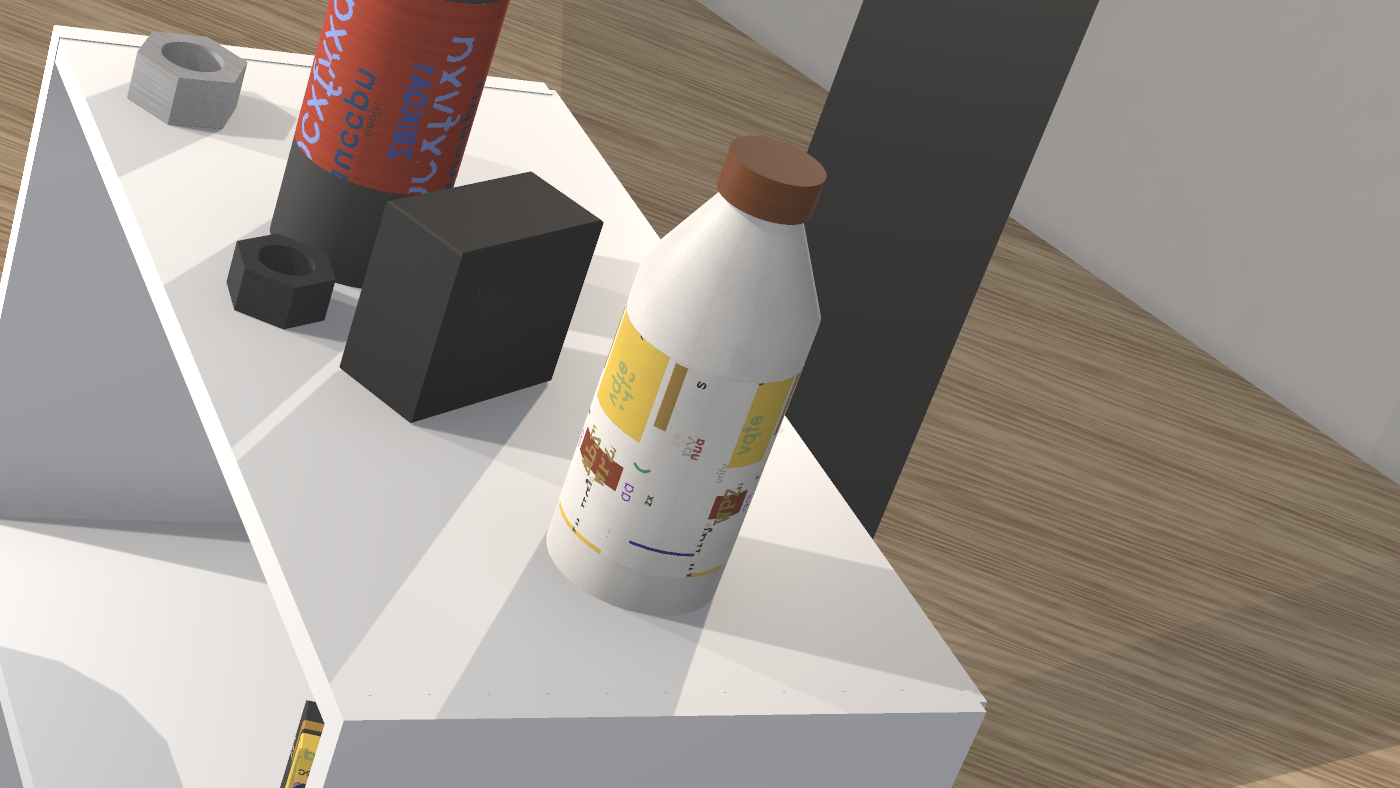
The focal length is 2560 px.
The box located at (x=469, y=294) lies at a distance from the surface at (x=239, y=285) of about 9.1 cm.
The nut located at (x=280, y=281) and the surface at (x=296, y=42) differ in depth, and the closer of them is the nut located at (x=280, y=281).
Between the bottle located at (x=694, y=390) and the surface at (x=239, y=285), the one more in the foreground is the bottle located at (x=694, y=390).
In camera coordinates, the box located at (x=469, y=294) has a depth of 83.7 cm.
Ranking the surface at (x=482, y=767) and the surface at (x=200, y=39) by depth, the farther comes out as the surface at (x=200, y=39).
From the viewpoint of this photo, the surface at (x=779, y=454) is 91.3 cm away.
